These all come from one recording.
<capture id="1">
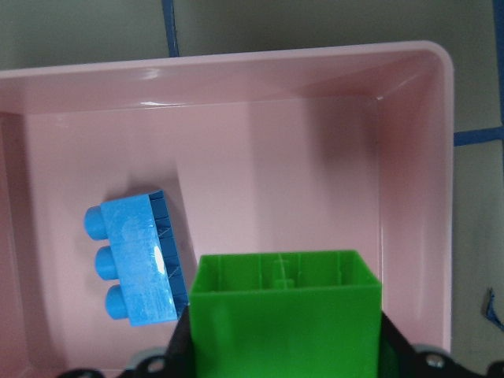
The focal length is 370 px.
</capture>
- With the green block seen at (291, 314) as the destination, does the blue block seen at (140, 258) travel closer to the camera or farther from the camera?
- Closer
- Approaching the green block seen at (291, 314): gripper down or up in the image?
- Up
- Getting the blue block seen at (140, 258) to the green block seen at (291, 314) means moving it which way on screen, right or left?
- Right
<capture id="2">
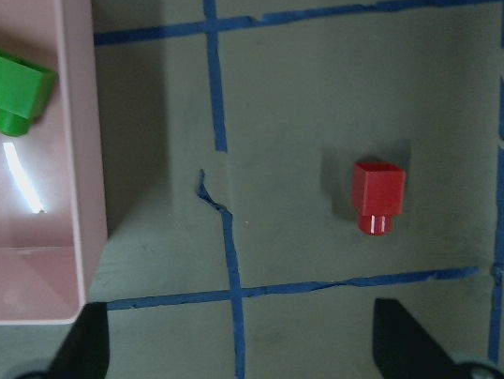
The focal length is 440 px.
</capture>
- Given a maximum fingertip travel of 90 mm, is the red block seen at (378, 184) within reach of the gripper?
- No
